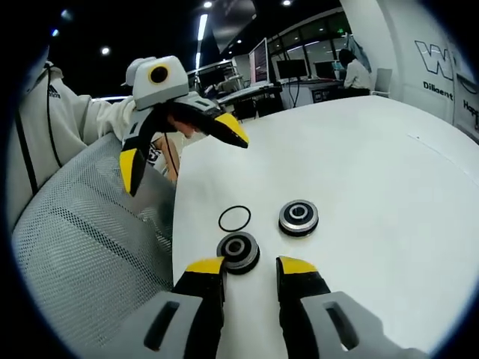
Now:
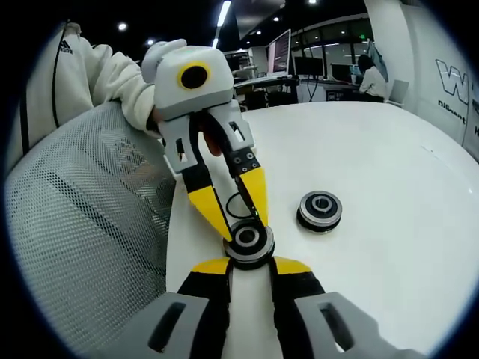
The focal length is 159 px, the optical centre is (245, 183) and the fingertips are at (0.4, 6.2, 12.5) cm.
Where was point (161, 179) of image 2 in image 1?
[160, 200]
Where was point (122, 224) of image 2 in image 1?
[131, 247]
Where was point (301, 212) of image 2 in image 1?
[281, 222]
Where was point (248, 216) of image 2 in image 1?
[237, 229]
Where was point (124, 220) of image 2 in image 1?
[133, 243]
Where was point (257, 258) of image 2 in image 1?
[244, 264]
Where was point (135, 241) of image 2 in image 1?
[144, 260]
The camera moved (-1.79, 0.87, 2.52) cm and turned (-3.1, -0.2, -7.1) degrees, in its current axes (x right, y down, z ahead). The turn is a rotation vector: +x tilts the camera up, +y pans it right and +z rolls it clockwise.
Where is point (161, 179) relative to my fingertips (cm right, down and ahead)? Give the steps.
Match in image 1: (160, 200)
Lens distortion: too large to triangulate
Estimated depth ≈ 24.3 cm
Right of the camera ≈ -14.3 cm
Down from the camera ≈ -0.8 cm
Offset = (right, down, depth) − fingertips = (-14.3, -0.8, 24.3) − (0.4, 6.2, 12.5) = (-14.7, -7.0, 11.8) cm
Would the fingertips close on that exact spot? no
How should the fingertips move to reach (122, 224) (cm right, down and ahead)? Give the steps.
Match in image 1: (131, 247)
Lens distortion: too large to triangulate
Estimated depth ≈ 13.5 cm
Right of the camera ≈ -13.9 cm
Down from the camera ≈ 4.6 cm
Offset = (right, down, depth) − fingertips = (-13.9, 4.6, 13.5) − (0.4, 6.2, 12.5) = (-14.3, -1.6, 1.0) cm
Would the fingertips close on that exact spot? no
